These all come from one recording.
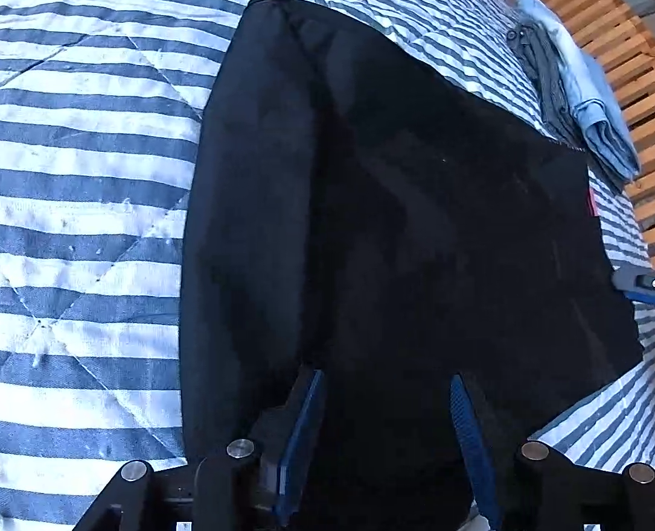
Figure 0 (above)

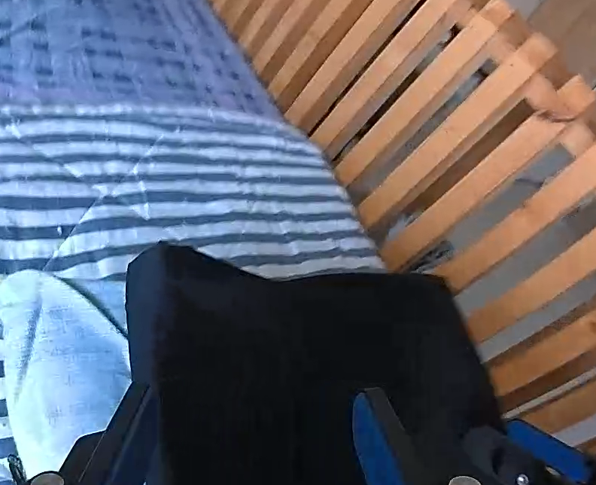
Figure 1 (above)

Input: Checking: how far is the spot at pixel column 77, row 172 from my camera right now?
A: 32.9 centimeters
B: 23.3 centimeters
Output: A
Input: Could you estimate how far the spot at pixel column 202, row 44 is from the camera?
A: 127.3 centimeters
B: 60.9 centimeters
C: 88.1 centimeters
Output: B
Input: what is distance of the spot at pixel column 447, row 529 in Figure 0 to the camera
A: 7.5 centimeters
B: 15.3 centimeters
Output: B
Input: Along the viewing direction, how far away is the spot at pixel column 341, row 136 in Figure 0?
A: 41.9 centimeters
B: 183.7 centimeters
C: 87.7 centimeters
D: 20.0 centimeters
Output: D
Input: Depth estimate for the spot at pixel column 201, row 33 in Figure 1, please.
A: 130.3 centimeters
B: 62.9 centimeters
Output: B
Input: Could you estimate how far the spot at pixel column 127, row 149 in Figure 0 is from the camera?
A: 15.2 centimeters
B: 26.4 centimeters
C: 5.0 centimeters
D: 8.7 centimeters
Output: A
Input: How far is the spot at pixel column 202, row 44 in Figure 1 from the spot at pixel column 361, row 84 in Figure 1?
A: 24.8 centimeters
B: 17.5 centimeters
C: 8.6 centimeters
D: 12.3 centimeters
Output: A
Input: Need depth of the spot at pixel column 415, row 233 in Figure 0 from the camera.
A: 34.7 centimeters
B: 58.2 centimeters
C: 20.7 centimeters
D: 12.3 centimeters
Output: C
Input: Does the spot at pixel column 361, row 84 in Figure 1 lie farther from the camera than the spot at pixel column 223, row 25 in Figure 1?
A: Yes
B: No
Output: B
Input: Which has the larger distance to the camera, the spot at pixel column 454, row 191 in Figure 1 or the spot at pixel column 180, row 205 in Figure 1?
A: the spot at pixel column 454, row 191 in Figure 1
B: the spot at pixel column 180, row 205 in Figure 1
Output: A
